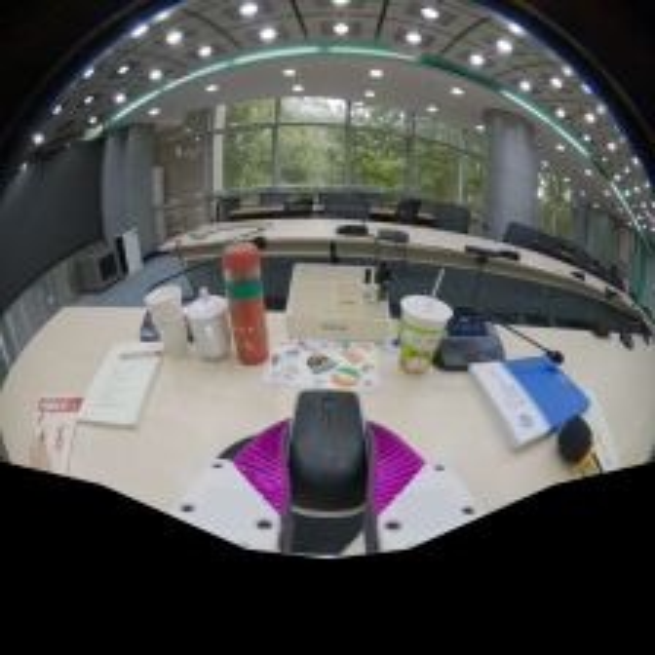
(1) What is the Euclidean distance between the red-and-white bottle located at <247, 302> and the colourful sheet located at <323, 366> in mm? Digits only.
Solution: 185
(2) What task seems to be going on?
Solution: A gripper seems to be holding or reaching for a black computer mouse at a table.
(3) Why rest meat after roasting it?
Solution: Resting lets the juices settle so the meat loses less of them when it is cut.
(4) How far back from the lens is the spot at <302, 179> in mm? Digits only.
Solution: 4358
(5) Depth comparison between the colourful sheet located at <323, 366> and the pale wooden table located at <176, 425>: which is farther?
Solution: colourful sheet
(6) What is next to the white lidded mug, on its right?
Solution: A red bottle with a green band stands to the right of the lidded mug.
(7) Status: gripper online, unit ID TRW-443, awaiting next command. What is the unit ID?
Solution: The unit ID is TRW-443.
(8) If you measured straight from the paper cup located at <425, 331> to the blue-and-white booklet located at <527, 396> with a ruler, what would you get in mm? Digits only.
Solution: 258
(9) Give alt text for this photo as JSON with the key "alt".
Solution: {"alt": "Fisheye view from a gripper over a meeting-room table with cups, a red bottle, papers and a blue-and-white book"}
